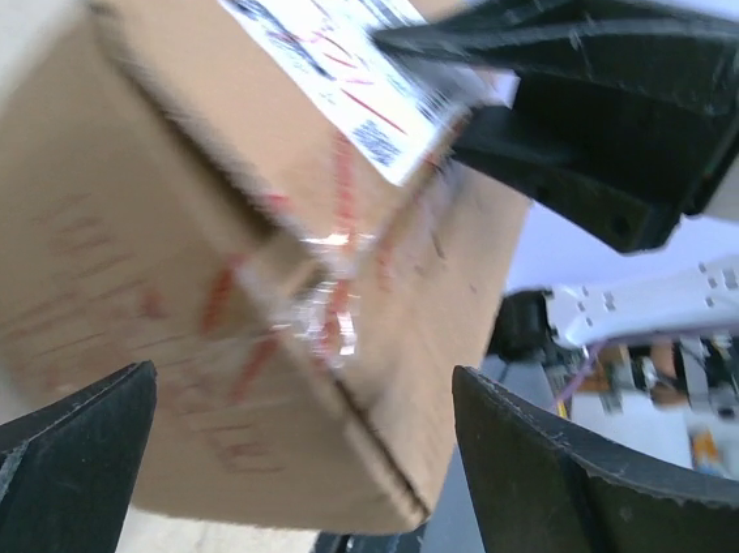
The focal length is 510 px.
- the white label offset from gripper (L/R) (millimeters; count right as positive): 3
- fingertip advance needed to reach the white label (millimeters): 112
